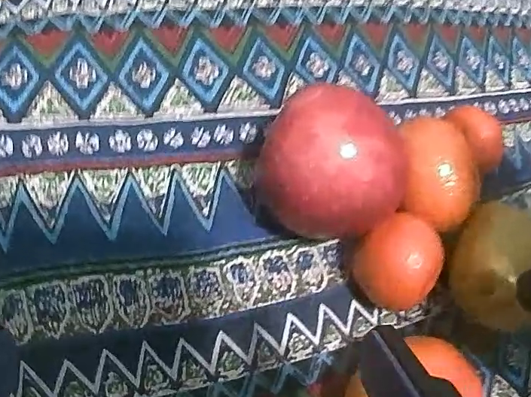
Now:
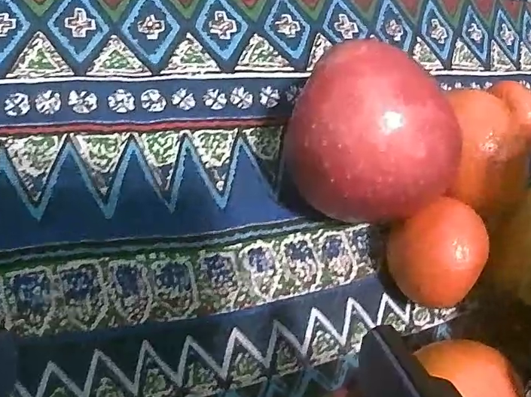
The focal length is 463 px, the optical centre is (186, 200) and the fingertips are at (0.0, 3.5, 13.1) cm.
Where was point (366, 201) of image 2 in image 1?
[324, 222]
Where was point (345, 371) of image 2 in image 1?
[319, 367]
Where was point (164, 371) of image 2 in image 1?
[161, 367]
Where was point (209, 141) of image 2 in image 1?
[196, 174]
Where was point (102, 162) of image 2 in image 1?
[105, 193]
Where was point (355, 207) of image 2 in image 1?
[318, 227]
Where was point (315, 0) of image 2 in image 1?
[288, 43]
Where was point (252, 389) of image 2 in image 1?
[237, 382]
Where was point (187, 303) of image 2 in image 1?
[180, 310]
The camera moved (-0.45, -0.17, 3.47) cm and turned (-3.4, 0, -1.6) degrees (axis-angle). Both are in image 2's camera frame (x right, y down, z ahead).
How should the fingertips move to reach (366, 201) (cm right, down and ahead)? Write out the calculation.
Same point in image 1: (324, 222)
Lens distortion: too large to triangulate
Depth by eye ≈ 15.6 cm
Right of the camera ≈ 6.4 cm
Down from the camera ≈ 0.0 cm
Offset = (right, down, depth) - fingertips = (6.4, 0.0, 15.6) - (0.0, 3.5, 13.1) = (6.4, -3.5, 2.5) cm
Is that point where the fingertips would close? no
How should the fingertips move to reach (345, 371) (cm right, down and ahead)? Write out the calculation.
Same point in image 1: (319, 367)
Lens distortion: too large to triangulate
Depth by eye ≈ 17.5 cm
Right of the camera ≈ 6.6 cm
Down from the camera ≈ 7.1 cm
Offset = (right, down, depth) - fingertips = (6.6, 7.1, 17.5) - (0.0, 3.5, 13.1) = (6.6, 3.6, 4.4) cm
Is that point where the fingertips would close? no
